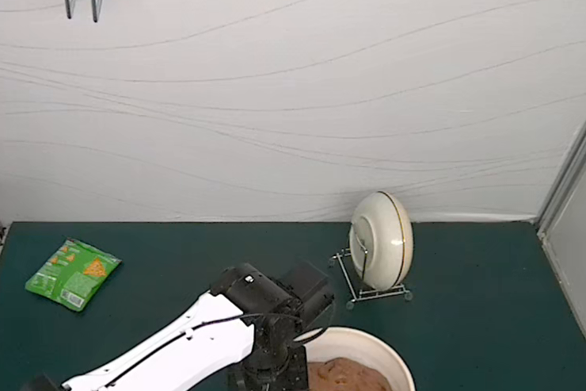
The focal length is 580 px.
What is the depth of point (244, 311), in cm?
56.5
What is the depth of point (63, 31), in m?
0.94
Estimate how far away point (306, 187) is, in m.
1.23
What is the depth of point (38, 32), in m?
0.94
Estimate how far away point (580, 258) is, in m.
1.19
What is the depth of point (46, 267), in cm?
112.9
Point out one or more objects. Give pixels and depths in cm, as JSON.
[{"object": "cream plate on stand", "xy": [381, 236], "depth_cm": 99.0}, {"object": "green snack packet", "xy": [72, 276], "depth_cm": 111.4}]
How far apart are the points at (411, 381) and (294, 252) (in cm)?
42.8
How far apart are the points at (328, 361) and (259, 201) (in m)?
0.44
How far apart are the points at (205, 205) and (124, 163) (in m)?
0.19
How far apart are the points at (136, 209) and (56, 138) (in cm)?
22.4
